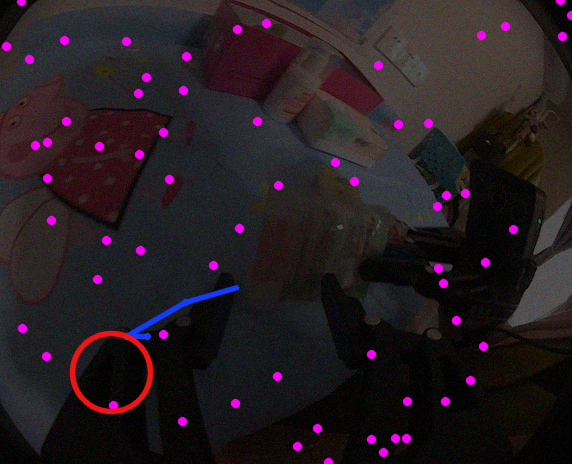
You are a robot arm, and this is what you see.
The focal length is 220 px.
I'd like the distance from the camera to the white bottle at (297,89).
About 21.5cm from the camera.

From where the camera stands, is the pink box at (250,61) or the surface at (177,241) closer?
It's the surface at (177,241).

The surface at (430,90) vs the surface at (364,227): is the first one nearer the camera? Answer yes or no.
No

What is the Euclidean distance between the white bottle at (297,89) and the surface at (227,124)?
Just about 9.0cm.

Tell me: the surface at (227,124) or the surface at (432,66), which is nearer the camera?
Looks like the surface at (227,124).

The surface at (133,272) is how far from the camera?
I'd say 9.8cm.

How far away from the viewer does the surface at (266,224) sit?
Approximately 11.1cm.

